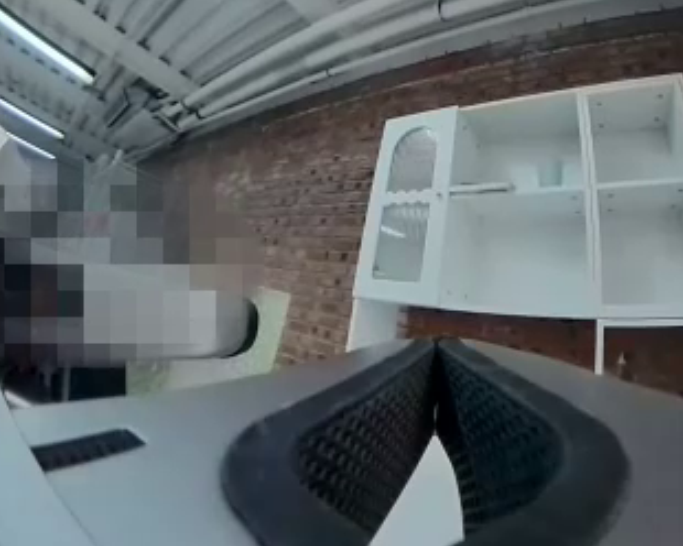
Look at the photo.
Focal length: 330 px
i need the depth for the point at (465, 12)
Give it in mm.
The point at (465, 12) sits about 1058 millimeters away.

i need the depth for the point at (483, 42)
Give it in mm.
The point at (483, 42) sits about 1264 millimeters away.

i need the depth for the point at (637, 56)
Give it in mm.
The point at (637, 56) sits about 760 millimeters away.

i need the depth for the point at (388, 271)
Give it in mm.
The point at (388, 271) sits about 1012 millimeters away.

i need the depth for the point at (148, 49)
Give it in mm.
The point at (148, 49) sits about 2594 millimeters away.

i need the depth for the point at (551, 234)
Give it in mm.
The point at (551, 234) sits about 909 millimeters away.

